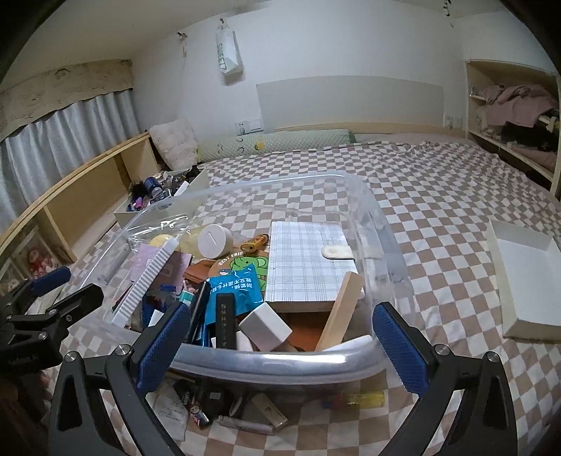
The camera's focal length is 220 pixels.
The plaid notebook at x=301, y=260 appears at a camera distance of 0.25 m.
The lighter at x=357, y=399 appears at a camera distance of 0.21 m.
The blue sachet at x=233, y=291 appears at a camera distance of 0.21 m.
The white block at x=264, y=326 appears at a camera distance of 0.18 m.
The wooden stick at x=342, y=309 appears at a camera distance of 0.19 m.
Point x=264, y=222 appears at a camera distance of 0.33 m.
